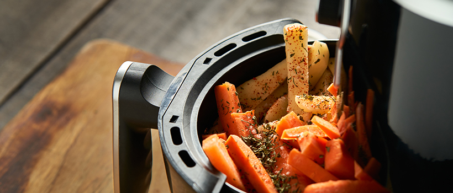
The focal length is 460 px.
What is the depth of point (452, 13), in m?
0.274
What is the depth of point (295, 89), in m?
0.448
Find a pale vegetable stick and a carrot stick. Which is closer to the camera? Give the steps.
Pale vegetable stick: pixel (296, 64), depth ≈ 44.2 cm
Carrot stick: pixel (362, 136), depth ≈ 34.4 cm
Comparison: 34.4 < 44.2
Answer: carrot stick
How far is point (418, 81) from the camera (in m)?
0.303
